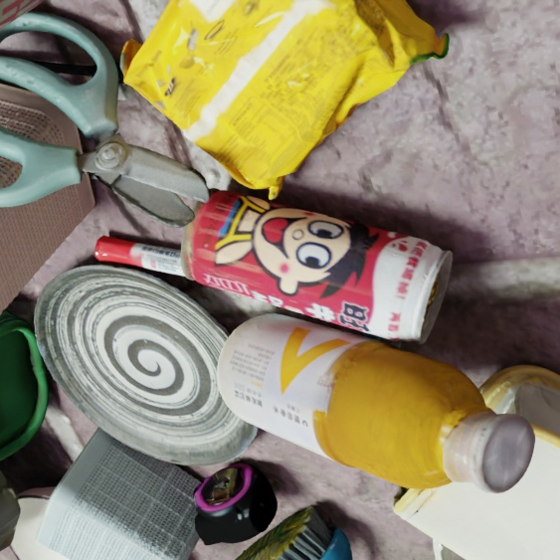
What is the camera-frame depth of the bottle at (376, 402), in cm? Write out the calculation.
Edges: (222, 348), (528, 464)
Real size across the view ≈ 17.2 cm
Size in the image = √((528 - 222)² + (464 - 348)²) = 327 px
Focal length ≈ 910 px
Depth = focal length × real size / size in the image = 910 × 17.2 / 327 = 47.9 cm
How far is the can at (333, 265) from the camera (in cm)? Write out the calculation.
Edges: (186, 233), (443, 300)
Real size across the view ≈ 14.0 cm
Size in the image = √((443 - 186)² + (300 - 233)²) = 266 px
Depth = focal length × real size / size in the image = 910 × 14.0 / 266 = 47.9 cm
